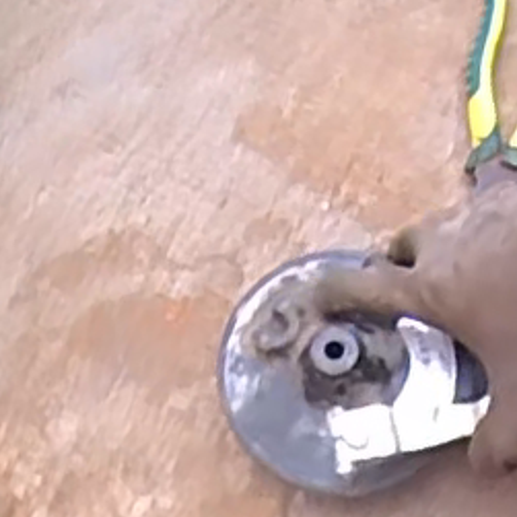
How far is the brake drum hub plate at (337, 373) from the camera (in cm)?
60.2
